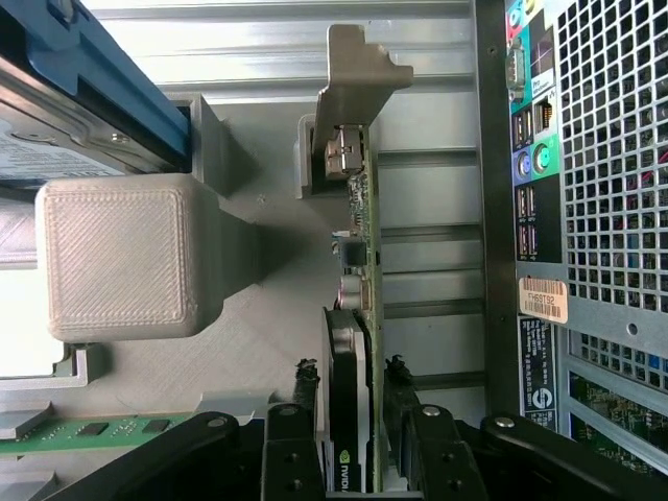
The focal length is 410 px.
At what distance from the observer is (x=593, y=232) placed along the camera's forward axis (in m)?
0.14

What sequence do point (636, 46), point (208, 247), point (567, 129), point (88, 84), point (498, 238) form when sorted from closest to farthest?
point (208, 247)
point (88, 84)
point (636, 46)
point (567, 129)
point (498, 238)

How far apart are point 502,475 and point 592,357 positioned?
117mm

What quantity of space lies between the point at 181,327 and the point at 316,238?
14.4cm

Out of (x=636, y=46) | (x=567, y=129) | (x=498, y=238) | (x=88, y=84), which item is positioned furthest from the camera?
(x=498, y=238)

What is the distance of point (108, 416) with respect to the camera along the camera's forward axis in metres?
0.20

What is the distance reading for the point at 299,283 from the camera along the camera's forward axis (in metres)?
0.21

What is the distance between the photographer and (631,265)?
13.0 cm

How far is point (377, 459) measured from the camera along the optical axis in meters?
0.14

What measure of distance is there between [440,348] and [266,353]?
0.301 ft

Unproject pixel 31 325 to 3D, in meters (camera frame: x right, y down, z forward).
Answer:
(-0.139, 0.032, 0.187)

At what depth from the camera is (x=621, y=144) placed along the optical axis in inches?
5.17

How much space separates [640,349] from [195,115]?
180 mm

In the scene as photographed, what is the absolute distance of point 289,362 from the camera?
210mm

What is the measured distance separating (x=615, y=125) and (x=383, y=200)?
107 mm

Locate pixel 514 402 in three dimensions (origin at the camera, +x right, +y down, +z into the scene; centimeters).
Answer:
(9.1, 7.4, 20.5)

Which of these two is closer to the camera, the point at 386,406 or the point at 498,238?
the point at 386,406

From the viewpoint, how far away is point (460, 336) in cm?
21.8

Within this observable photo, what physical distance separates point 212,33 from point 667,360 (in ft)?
0.78

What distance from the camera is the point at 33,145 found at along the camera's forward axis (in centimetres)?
12.5

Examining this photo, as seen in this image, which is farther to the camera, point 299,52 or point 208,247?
point 299,52

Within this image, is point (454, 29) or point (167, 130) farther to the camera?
point (454, 29)

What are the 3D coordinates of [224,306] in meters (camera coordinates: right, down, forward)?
(-0.055, 0.026, 0.208)
